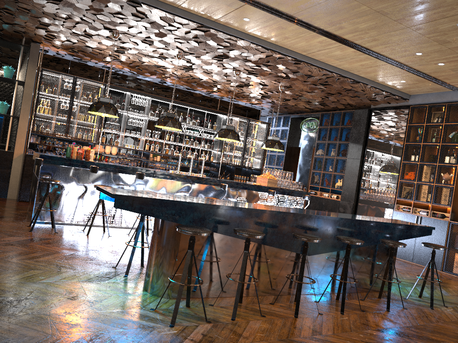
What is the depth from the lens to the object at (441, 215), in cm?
829.7
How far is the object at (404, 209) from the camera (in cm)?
901.0
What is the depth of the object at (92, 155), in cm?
725.1
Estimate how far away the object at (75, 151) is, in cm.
730.0
